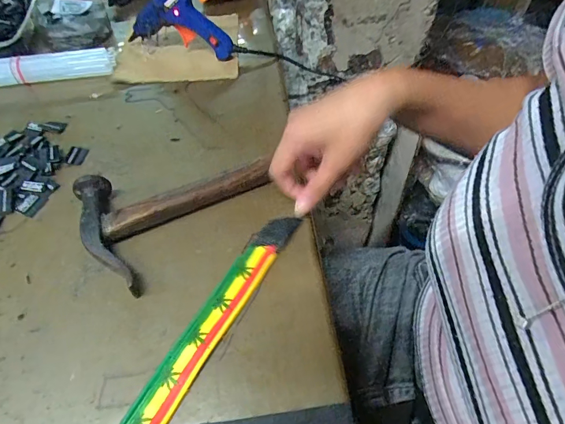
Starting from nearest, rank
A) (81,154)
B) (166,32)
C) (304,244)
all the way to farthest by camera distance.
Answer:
(304,244)
(81,154)
(166,32)

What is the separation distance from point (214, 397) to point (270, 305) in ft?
0.253

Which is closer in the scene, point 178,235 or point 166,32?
point 178,235

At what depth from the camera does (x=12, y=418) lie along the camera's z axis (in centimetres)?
25.2

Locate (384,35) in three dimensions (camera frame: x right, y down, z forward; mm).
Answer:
(136, -237, 526)

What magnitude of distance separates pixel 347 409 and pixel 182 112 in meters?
0.345

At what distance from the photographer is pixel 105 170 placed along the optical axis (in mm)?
394

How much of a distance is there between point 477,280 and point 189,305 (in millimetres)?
202

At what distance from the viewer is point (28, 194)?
365mm

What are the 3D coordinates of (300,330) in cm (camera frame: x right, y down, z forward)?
(1.3, 8.9, 29.6)

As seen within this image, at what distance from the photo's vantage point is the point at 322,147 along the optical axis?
315mm

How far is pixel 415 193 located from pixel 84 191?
0.632 meters

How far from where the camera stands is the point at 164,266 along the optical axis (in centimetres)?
32.4

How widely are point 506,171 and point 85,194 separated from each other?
31.7 cm

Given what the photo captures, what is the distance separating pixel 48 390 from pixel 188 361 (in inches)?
3.88

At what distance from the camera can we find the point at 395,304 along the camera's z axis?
0.438m

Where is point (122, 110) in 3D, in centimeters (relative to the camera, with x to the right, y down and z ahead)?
(-18.8, -11.9, 44.6)

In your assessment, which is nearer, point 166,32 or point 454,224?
point 454,224

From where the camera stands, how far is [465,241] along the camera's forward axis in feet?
0.732

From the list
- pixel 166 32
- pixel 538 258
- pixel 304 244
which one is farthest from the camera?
pixel 166 32

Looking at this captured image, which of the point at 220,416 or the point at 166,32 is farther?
the point at 166,32

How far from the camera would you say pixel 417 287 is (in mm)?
435

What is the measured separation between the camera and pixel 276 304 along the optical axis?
305 mm
